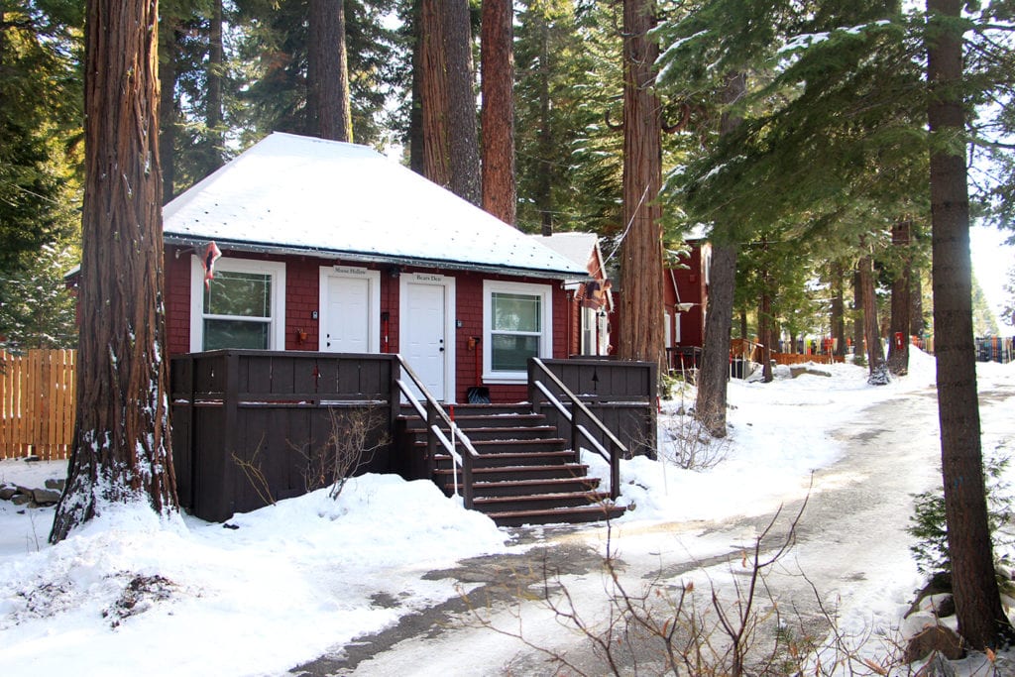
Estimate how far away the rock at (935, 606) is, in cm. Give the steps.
Edge pixels: (919, 605), (954, 605)
Actual size ≈ 25.5 cm
Size in pixels = 954 - 919 = 35 px
Focal length ≈ 860 px
Distance = focal length × actual size / size in pixels = 860 × 25.5 / 35 = 626.6 cm
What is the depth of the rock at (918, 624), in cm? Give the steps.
Edge pixels: (900, 633), (934, 614)
Actual size ≈ 27.3 cm
Size in pixels = √((934 - 900)² + (633 - 614)²) = 39 px
Distance = focal length × actual size / size in pixels = 860 × 27.3 / 39 = 602.0 cm
